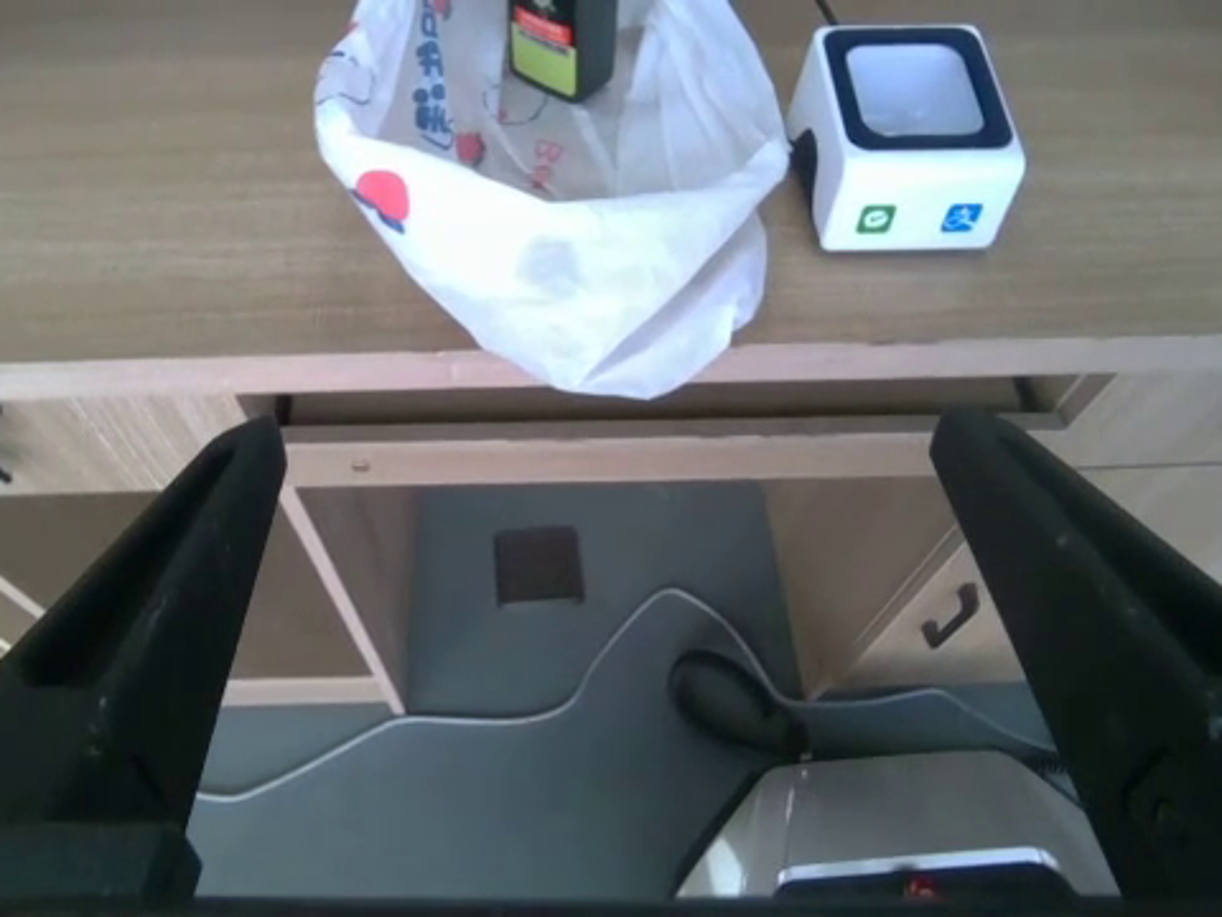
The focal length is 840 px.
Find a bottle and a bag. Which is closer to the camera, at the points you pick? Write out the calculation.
Bottle: at (574, 59), depth ≈ 49.5 cm
Bag: at (563, 215), depth ≈ 34.7 cm
Compare the depths: 34.7 < 49.5
Closer: bag
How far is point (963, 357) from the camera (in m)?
0.429
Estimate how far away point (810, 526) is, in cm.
98.5
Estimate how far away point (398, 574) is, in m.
0.992
